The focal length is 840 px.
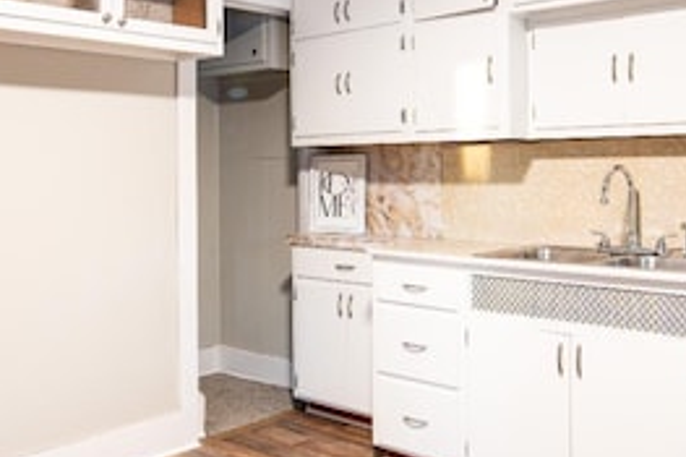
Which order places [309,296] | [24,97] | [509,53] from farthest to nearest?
[309,296] → [509,53] → [24,97]

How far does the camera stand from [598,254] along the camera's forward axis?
12.3ft

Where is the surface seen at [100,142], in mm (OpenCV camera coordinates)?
(-1033, -365, 3470)

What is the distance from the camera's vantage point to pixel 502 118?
3.77 m

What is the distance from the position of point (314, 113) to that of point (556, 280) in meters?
1.70

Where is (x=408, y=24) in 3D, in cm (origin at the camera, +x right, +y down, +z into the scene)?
(28, -94, 402)

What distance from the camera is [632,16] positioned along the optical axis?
3541mm

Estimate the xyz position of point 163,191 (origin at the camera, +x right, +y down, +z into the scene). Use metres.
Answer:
(-0.82, -0.17, 3.76)

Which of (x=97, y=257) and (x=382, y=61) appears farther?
(x=382, y=61)

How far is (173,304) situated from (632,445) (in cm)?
194

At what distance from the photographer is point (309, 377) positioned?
14.5 ft

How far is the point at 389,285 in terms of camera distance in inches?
146

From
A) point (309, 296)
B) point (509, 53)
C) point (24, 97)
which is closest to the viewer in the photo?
point (24, 97)

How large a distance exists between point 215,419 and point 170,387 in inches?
23.7

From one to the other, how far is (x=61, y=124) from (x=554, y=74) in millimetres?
2074

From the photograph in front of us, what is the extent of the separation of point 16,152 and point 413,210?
214 cm

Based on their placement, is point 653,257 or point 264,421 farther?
point 264,421

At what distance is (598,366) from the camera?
3.14 m

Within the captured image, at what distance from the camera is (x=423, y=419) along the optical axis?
360cm

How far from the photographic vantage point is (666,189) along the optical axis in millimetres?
3680

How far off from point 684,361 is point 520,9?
157 centimetres

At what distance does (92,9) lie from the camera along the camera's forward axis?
3112 mm
